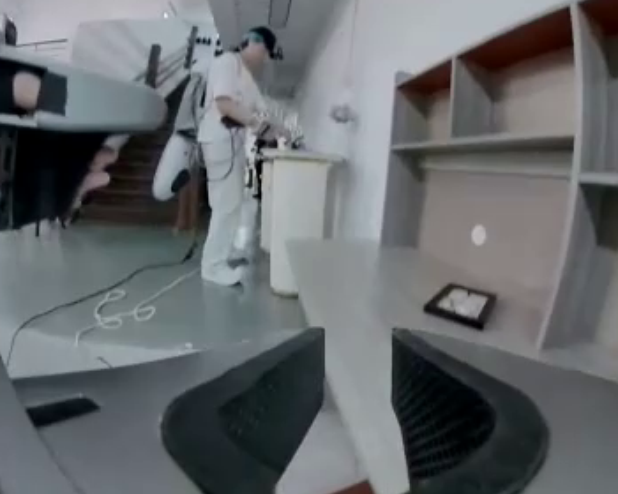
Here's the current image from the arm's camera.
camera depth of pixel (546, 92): 13.8 inches
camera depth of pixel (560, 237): 14.8 inches
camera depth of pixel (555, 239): 15.2 inches
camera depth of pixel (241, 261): 75.4 inches
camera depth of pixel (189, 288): 57.2 inches
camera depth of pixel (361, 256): 30.8 inches
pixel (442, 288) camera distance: 22.2 inches
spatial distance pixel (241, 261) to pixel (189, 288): 20.0 inches
